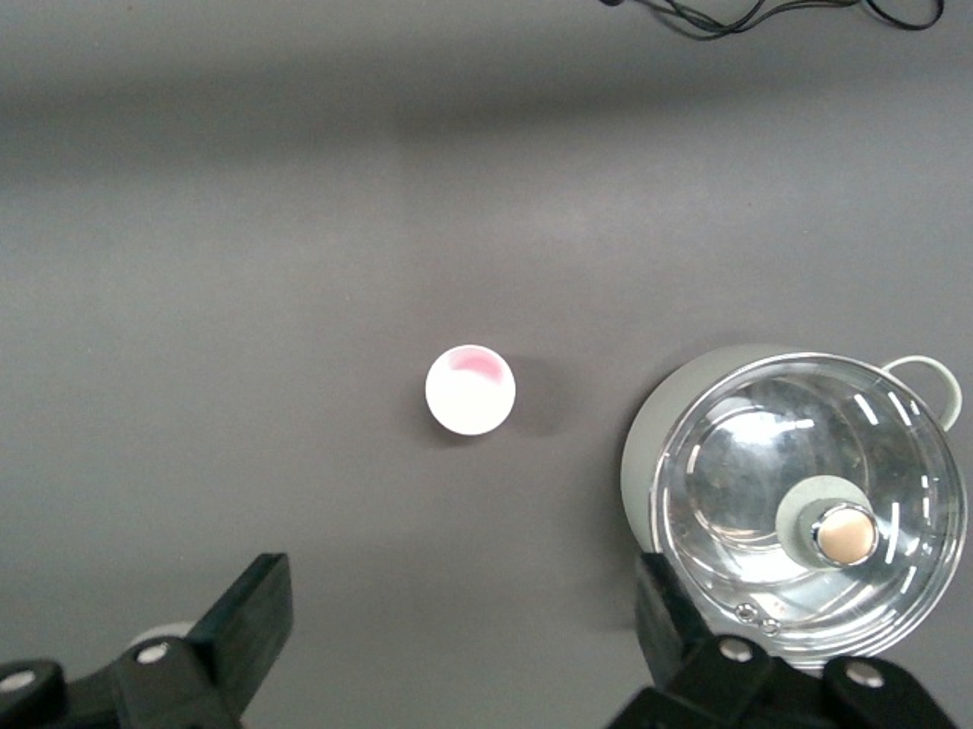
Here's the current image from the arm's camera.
Query: how far between the round knob @ (846, 530) and the pot @ (818, 448)
Use a full sentence.
Result: A straight line from the round knob @ (846, 530) to the pot @ (818, 448) would be 6.0 in long.
Query: Edge to edge, how wide is the round knob @ (846, 530)? Use a full sentence.
Result: The real width of the round knob @ (846, 530) is roughly 1.7 in.
Query: ok so the round knob @ (846, 530) and the pot, which one is further away from the camera in this shot
Use a full sentence.
Result: Out of the round knob @ (846, 530) and the pot, the one further from the camera is the pot.
